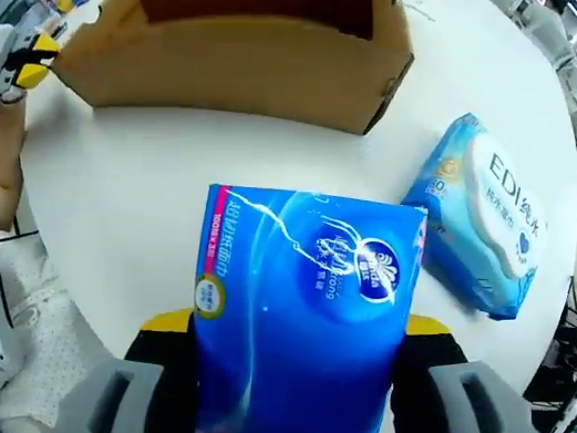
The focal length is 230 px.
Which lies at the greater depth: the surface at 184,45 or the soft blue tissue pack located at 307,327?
the surface at 184,45
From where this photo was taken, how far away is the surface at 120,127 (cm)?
17 cm
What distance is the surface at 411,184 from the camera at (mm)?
160 mm
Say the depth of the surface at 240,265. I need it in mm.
74 mm
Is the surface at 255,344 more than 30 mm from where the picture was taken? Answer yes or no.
yes
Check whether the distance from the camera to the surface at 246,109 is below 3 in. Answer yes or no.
no
